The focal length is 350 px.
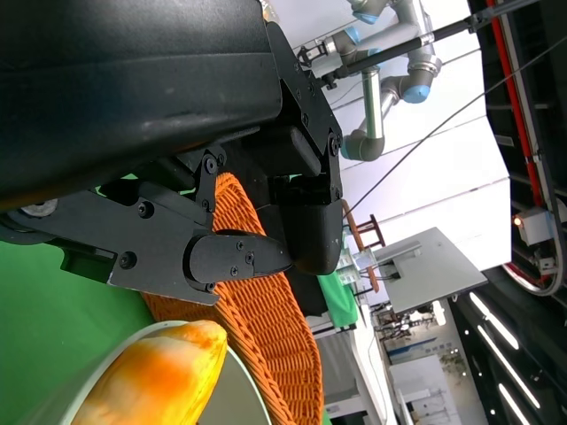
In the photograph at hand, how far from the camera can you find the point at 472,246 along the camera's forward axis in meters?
2.051

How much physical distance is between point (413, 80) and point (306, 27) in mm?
536

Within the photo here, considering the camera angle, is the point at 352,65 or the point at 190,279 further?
the point at 352,65

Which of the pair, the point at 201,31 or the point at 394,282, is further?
the point at 394,282

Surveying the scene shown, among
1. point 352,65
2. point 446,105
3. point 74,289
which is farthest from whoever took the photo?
point 446,105

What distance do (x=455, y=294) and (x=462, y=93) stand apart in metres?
1.059

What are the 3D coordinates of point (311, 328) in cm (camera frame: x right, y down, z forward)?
(6.6, 33.5, 102.0)

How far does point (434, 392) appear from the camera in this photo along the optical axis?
4.315m

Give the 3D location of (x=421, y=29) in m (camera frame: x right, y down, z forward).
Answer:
(0.554, -0.771, 1.444)

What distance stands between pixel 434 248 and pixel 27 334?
146.6cm

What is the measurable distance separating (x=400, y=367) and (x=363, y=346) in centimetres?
364.8

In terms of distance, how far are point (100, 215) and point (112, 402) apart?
114mm

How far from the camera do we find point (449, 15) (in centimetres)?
154.5

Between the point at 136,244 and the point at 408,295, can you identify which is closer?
the point at 136,244

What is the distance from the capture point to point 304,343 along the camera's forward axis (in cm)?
46.6

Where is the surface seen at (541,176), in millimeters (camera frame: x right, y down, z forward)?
(2325, -340, 3164)

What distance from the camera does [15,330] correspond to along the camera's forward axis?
0.199 metres

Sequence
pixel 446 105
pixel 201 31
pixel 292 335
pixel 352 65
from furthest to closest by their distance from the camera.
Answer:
pixel 446 105
pixel 352 65
pixel 292 335
pixel 201 31

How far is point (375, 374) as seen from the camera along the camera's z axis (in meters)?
1.265

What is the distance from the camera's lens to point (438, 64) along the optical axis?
1.522 meters

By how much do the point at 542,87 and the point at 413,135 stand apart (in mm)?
2046

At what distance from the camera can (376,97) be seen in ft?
4.451

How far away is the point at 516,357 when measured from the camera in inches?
166.87
